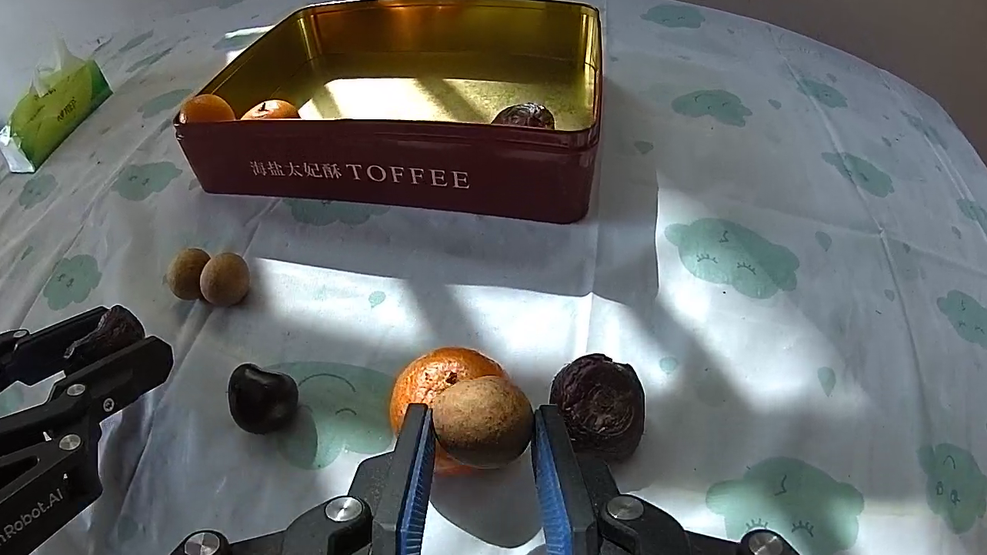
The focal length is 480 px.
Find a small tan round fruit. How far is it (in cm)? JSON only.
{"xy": [481, 419], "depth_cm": 10.9}
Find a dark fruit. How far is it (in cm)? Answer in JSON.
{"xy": [601, 399], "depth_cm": 14.7}
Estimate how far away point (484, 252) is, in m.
0.212
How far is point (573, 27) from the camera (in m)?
0.296
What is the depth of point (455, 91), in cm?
29.8
